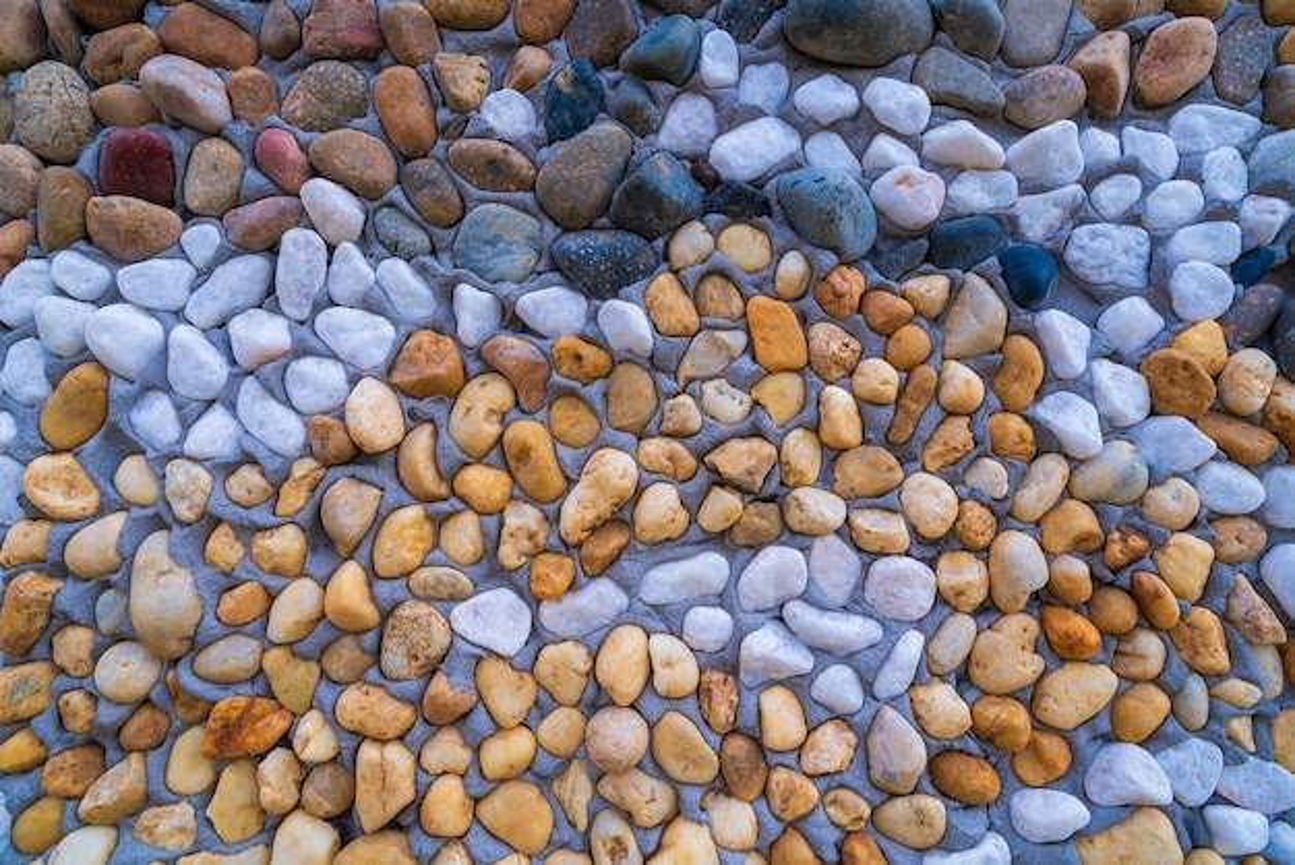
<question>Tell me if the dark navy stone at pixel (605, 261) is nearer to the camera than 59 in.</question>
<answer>yes</answer>
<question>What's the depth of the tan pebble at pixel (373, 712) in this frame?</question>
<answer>roughly 58.2 cm</answer>
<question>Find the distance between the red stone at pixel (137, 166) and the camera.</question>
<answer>roughly 61.2 cm</answer>
